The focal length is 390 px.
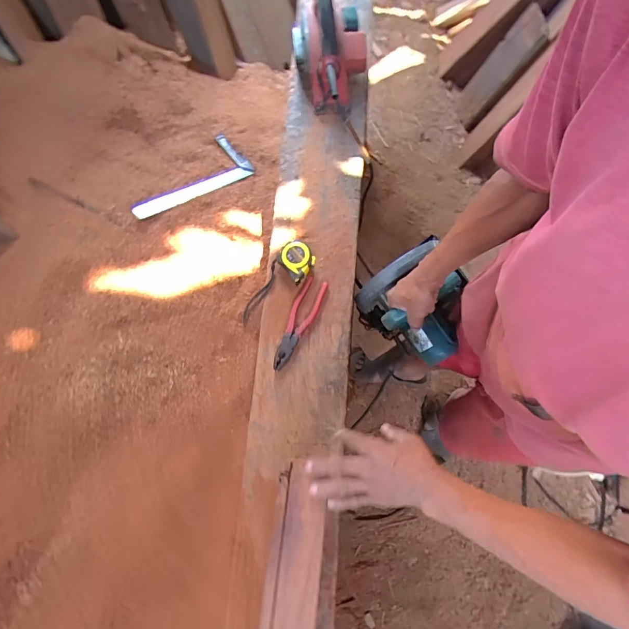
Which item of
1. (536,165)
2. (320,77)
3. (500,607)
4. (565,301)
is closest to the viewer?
(565,301)

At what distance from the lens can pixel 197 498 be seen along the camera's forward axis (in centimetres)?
72.9

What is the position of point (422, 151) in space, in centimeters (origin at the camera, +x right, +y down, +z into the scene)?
(41.2, -61.2, 154.0)

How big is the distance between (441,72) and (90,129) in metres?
1.336

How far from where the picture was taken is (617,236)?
24.2cm

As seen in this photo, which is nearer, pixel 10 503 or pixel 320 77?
pixel 10 503

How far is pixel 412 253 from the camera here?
730mm

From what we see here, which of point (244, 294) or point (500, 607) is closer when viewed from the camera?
point (244, 294)

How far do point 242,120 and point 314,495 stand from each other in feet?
2.934

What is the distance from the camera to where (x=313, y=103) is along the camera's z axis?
2.873ft

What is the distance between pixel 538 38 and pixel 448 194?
0.500m

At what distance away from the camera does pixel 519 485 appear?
119.1cm

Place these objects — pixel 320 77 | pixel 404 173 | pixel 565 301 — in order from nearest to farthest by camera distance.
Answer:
pixel 565 301 < pixel 320 77 < pixel 404 173

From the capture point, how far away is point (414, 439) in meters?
0.564

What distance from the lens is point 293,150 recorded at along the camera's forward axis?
866mm

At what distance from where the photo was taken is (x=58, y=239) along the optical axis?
2.557 ft

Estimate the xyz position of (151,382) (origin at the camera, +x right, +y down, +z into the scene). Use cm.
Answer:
(-30.6, 13.0, 73.7)

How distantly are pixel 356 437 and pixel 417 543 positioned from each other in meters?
0.835

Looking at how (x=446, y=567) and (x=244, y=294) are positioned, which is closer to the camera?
(x=244, y=294)

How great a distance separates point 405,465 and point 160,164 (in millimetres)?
790

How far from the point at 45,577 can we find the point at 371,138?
1.557 meters

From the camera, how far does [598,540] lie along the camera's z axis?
1.210ft

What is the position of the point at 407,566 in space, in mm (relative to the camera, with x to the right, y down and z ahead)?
(284, 769, 1154)
